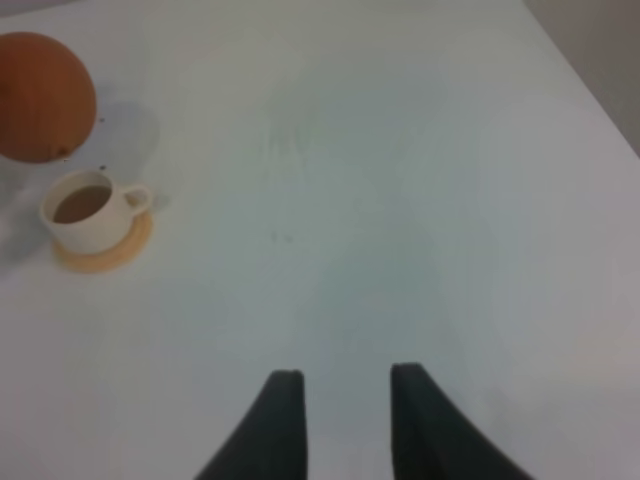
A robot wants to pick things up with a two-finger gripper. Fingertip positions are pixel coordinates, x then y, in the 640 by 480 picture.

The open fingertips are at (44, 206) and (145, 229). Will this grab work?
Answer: Yes

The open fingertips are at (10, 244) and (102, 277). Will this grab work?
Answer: No

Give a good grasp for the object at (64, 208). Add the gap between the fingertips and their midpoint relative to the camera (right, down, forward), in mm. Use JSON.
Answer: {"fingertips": [[62, 261], [153, 187]], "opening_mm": 90, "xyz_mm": [-163, -14, 472]}

